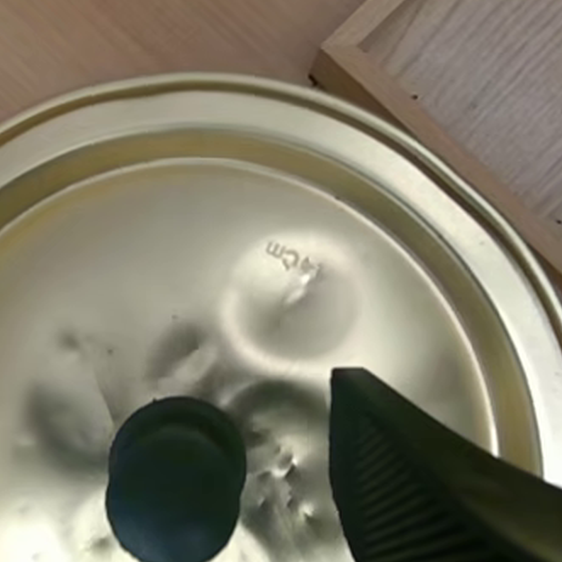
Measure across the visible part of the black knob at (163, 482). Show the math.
Physical size ≈ 2.4 cm
Endpoints: (106, 477), (242, 489)
Size in the image = √((242 − 106)² + (489 − 477)²) = 137 px
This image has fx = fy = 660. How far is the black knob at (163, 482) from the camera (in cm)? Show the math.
Depth = focal length × physical size ÷ size in the image = 660 × 2.4 ÷ 137 = 11.6 cm
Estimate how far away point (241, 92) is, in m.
0.15
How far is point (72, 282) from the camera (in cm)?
14.6
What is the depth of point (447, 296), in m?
0.14
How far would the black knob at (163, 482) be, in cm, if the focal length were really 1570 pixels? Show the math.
Depth = focal length × physical size ÷ size in the image = 1570 × 2.4 ÷ 137 = 27.5 cm
